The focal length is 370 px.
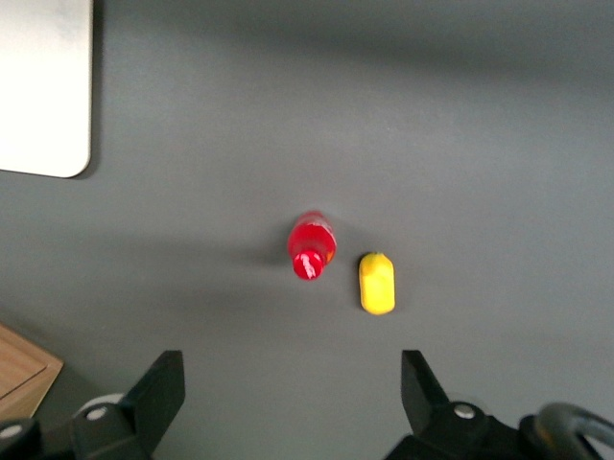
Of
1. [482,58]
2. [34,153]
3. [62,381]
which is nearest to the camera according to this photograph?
[482,58]

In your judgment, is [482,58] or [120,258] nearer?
[482,58]

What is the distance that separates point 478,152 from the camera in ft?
1.56

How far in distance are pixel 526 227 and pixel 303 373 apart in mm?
369

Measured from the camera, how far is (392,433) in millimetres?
549

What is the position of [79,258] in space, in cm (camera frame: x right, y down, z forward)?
(-32.6, 3.9, 51.4)

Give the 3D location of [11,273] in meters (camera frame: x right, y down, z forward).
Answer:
(-0.426, 0.062, 0.521)

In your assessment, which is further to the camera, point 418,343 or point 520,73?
point 418,343

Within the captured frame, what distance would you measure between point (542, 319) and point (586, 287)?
7.3 cm

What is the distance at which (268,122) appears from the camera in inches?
18.76

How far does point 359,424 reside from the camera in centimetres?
54.8

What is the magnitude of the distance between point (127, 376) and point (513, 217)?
59.4 cm

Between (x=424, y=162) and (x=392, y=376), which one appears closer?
(x=424, y=162)

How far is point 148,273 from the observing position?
0.52 metres

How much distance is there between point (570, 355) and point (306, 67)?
1.771 ft

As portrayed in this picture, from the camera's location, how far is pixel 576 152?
1.556 ft

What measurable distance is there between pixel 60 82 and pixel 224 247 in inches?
11.76

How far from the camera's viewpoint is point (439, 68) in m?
0.46

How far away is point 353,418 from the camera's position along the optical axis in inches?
21.52

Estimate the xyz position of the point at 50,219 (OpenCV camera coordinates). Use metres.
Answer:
(-0.361, -0.014, 0.506)

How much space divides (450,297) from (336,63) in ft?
1.14

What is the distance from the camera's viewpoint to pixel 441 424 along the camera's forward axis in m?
0.09

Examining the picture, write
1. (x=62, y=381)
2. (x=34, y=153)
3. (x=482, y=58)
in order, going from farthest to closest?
(x=62, y=381) > (x=34, y=153) > (x=482, y=58)
